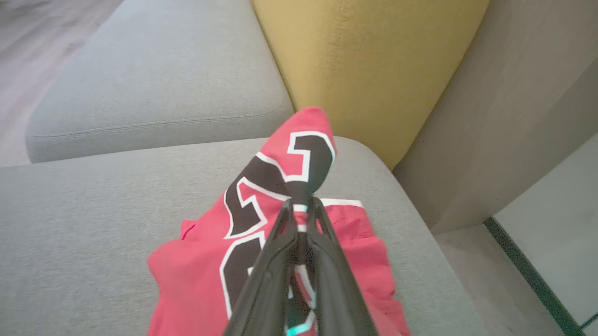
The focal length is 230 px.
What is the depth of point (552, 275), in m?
0.60
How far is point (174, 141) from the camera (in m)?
0.46
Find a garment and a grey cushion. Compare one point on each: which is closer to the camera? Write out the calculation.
Garment: at (250, 202), depth ≈ 12.1 cm
Grey cushion: at (171, 82), depth ≈ 48.9 cm
Compare the depths: 12.1 < 48.9
Answer: garment
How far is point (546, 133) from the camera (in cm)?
40.1
